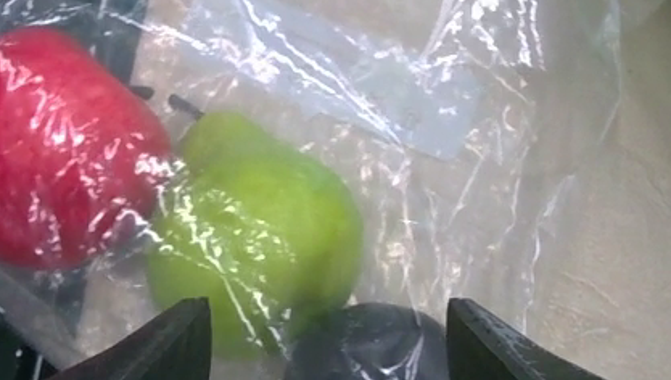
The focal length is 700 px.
Comparing how far the spot at pixel [251, 165] and the spot at pixel [475, 231] are from the camera, the nearer is the spot at pixel [251, 165].
The spot at pixel [308, 44] and the spot at pixel [477, 261] sit about 112 mm from each other.
The spot at pixel [337, 330] lies at roughly 218 mm from the camera.
